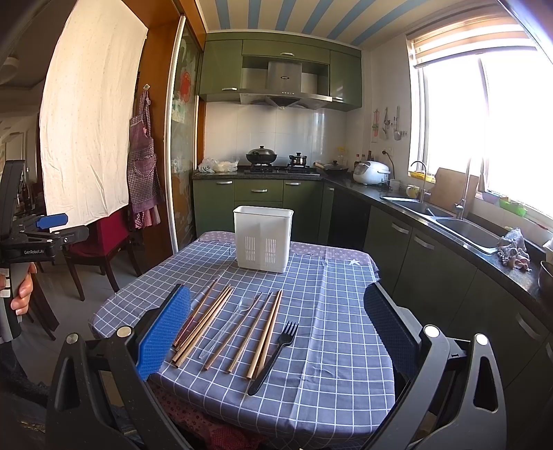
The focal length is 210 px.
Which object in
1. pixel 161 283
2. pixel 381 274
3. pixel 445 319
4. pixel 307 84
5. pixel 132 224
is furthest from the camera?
pixel 307 84

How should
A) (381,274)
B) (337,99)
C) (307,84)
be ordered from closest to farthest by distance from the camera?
(381,274)
(337,99)
(307,84)

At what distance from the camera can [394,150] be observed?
161.1cm

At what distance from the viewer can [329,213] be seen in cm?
189.4

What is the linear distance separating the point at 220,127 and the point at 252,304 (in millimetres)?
2269

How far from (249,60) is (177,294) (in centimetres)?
242.6

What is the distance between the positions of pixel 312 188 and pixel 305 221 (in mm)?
337

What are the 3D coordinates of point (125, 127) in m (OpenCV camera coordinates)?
(-1.012, -0.684, 1.058)

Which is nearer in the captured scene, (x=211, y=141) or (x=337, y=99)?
(x=337, y=99)

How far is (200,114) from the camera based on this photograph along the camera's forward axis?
196.4cm

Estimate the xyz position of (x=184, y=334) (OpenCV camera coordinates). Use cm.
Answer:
(-16.3, 19.0, 32.4)

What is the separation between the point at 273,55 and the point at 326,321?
231.4cm

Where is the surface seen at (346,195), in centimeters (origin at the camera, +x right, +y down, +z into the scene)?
(54.1, -25.1, 153.4)

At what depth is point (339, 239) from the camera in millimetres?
1672

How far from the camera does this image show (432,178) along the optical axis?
1.19 m

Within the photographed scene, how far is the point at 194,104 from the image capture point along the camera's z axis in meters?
1.73

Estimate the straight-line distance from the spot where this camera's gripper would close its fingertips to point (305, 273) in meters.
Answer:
0.43

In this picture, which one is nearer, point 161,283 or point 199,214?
point 161,283

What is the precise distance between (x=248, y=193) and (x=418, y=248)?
1.53 metres

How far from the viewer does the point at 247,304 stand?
42.6 cm

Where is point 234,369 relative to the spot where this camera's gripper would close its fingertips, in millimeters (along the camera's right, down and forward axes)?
(-63, 180, 142)

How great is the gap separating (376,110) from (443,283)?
1.87m

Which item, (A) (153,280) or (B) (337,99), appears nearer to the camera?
(A) (153,280)

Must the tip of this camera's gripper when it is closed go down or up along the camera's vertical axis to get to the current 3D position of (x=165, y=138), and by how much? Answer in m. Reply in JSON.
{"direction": "up", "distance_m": 0.631}

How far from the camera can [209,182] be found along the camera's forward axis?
1891 millimetres

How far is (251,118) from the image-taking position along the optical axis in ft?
7.21

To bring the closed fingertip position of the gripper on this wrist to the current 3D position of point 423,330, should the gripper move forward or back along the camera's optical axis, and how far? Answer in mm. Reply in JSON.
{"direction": "back", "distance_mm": 66}
